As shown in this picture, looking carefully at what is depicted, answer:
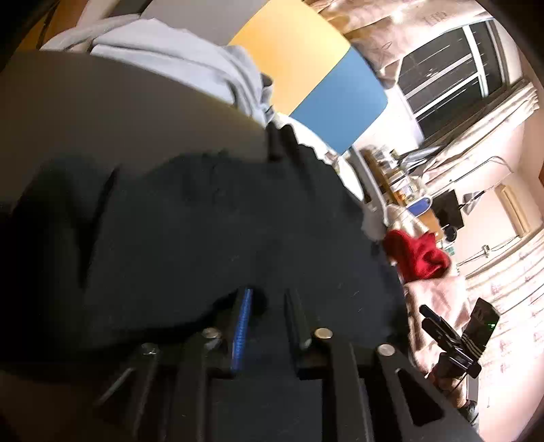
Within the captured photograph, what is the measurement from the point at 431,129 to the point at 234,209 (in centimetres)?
202.8

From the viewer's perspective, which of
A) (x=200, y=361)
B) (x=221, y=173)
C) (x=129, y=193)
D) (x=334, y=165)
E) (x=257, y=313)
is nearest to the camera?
(x=200, y=361)

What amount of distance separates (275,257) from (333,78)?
87.8cm

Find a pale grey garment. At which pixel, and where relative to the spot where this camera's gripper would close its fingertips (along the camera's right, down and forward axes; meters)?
[190,65], offset (-0.195, -0.460, 0.237)

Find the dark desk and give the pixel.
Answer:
[102,112]

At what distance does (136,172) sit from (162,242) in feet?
0.201

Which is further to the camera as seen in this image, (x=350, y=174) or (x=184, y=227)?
(x=350, y=174)

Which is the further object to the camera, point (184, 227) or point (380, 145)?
point (380, 145)

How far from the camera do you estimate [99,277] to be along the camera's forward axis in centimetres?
8.7

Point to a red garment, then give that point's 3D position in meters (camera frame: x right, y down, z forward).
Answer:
(417, 253), at (0.359, 0.047, 0.412)

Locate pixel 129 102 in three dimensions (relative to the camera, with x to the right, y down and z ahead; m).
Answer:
(-0.150, -0.142, 0.153)

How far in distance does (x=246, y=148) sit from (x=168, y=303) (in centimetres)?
20.5

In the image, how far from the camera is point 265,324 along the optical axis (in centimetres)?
14.6

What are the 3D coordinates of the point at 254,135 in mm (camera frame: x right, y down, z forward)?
(-20, -143, 277)

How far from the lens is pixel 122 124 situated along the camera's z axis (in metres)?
0.138

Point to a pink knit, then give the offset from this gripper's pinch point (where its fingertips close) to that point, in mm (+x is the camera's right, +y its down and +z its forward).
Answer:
[439, 299], offset (407, 121, 226)

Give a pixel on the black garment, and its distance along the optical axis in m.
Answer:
[204, 221], 0.151 m

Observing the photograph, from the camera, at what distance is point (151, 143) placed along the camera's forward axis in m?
0.151

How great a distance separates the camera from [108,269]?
93 millimetres

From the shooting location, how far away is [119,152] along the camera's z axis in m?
0.126

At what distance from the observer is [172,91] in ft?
0.670

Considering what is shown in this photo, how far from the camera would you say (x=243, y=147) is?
24.3 cm
